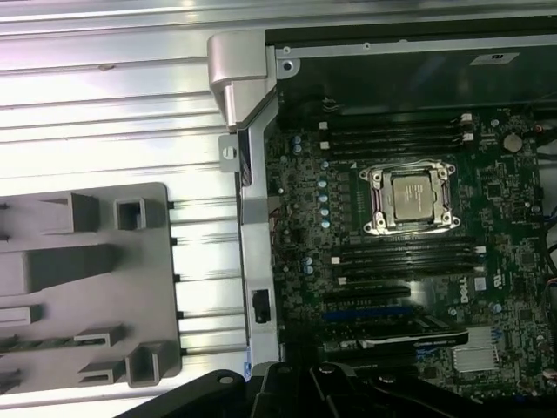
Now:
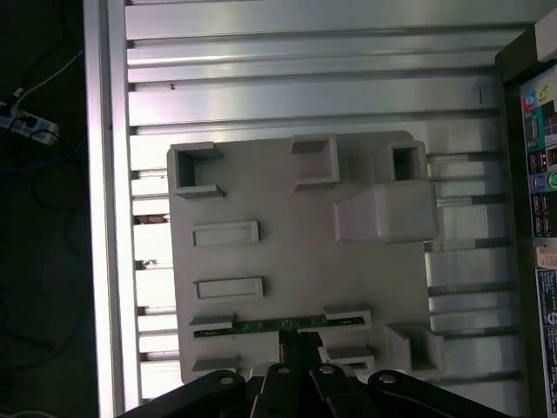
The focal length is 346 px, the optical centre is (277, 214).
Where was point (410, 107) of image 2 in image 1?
[166, 162]
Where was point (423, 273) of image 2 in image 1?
[171, 299]
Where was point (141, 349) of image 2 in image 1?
out of view
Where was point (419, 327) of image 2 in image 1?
[158, 345]
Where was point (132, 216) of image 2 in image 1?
out of view
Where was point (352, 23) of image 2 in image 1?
[119, 93]
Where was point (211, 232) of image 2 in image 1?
out of view
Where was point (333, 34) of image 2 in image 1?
[104, 102]
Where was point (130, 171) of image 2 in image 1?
out of view
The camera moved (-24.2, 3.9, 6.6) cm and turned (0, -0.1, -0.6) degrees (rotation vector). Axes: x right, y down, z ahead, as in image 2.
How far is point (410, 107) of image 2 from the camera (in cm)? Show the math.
Match in image 1: (166, 162)
Lens distortion: small
Without the rotation = (166, 162) rotated by (0, 0.1, 0.6) degrees = (167, 161)
Parallax in x = 167 - 410 = -243 px
Pixels from centre = 167 - 277 = -110 px
Depth = (focal length × move right - pixels from centre × move ahead) / parallax = (346 × (-24.2) - (-110) × 6.6) / (-243) = (-8373.2 - (-726)) / (-243) = -7647.2 / (-243) = 31.5 cm
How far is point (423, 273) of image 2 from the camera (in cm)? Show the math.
Match in image 1: (171, 299)
Lens distortion: small
Without the rotation = (171, 299) rotated by (0, 0.1, 0.6) degrees = (171, 298)
Parallax in x = 171 - 423 = -252 px
Pixels from centre = 171 - 277 = -106 px
Depth = (focal length × move right - pixels from centre × move ahead) / parallax = (346 × (-24.2) - (-106) × 6.6) / (-252) = (-8373.2 - (-699.6)) / (-252) = -7673.6 / (-252) = 30.5 cm
